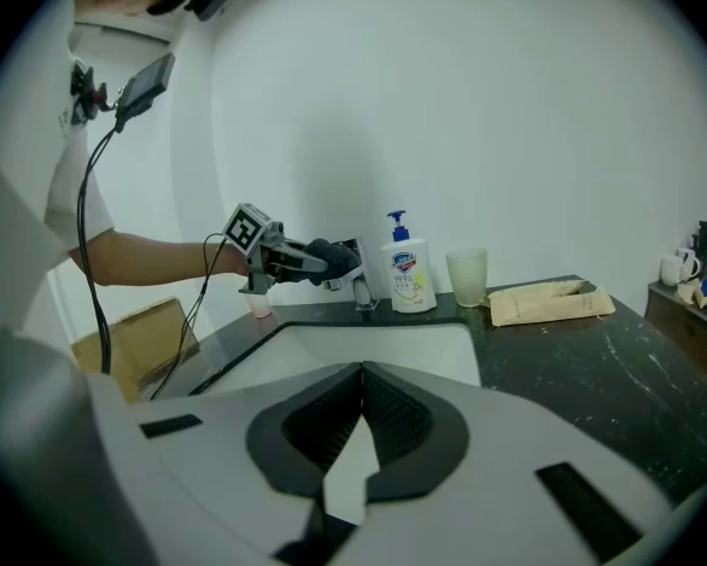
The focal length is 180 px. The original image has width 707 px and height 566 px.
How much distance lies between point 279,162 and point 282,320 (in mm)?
487

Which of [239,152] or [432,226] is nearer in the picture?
[432,226]

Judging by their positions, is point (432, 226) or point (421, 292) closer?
point (421, 292)

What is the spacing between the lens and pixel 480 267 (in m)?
0.291

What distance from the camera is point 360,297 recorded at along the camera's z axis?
0.431m

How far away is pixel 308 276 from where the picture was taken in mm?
343

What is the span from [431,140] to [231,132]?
0.744 metres

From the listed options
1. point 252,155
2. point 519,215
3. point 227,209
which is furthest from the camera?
point 227,209

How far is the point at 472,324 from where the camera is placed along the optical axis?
0.896 feet

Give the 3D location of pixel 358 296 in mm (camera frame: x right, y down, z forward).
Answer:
(13, 32, 431)

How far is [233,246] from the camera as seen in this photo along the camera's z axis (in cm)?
31.1

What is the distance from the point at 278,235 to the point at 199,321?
0.610 meters

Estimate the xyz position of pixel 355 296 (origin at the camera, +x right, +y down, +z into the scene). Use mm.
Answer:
(4, 32, 437)

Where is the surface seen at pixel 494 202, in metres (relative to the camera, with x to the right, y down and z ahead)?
(0.314, -0.179, 0.320)

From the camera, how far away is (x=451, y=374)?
20.5 cm

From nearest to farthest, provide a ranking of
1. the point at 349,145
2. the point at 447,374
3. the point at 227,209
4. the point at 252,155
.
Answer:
the point at 447,374
the point at 349,145
the point at 252,155
the point at 227,209

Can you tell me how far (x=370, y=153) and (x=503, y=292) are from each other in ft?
1.385

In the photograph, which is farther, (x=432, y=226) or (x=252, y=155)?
(x=252, y=155)

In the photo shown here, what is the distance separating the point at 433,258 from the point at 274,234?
35.8cm

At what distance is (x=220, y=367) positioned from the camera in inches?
13.04

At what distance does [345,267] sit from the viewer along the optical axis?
1.131 feet

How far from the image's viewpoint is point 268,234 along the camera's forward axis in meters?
0.298

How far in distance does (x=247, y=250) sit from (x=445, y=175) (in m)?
0.434
